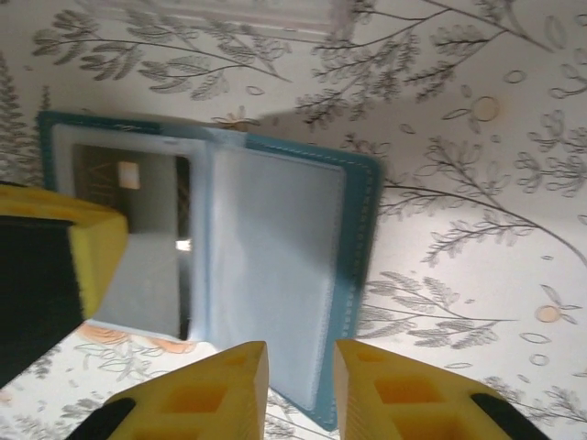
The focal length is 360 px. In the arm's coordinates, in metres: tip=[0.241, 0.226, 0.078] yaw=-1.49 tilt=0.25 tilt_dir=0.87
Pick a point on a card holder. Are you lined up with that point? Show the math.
Card holder: pixel (271, 251)
Where the gripper would land: (319, 284)
Error right in the picture ≈ -0.019 m
Error up in the picture ≈ 0.011 m
Picture right, in the arm's axes = (cos(yaw), sin(yaw)) = (cos(-1.49), sin(-1.49)) = (0.081, -0.997)
Picture up, in the arm's axes = (-sin(yaw), cos(yaw)) = (0.997, 0.081)
Move = error right · picture right + error up · picture up = -0.019 · (0.081, -0.997) + 0.011 · (0.997, 0.081) = (0.009, 0.020) m
Goal = tip + move = (0.241, 0.226) + (0.009, 0.020) = (0.250, 0.246) m
Length of the move = √(0.009² + 0.020²) = 0.022 m
Lined up (within 0.02 m)? 0.022 ≥ 0.02, so no
